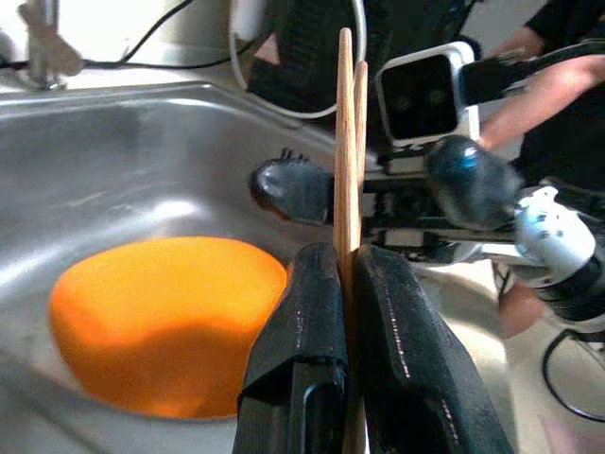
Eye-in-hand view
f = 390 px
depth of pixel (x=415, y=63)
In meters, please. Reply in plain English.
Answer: I'd estimate 0.198 meters.
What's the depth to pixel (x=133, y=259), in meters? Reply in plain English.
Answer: Estimated at 0.375 meters.
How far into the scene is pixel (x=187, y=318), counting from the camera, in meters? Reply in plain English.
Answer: 0.346 meters from the camera.
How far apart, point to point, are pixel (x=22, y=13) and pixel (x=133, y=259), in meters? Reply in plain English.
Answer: About 0.237 meters, straight-line.
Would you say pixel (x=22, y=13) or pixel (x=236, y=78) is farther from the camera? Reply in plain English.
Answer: Probably pixel (x=236, y=78).
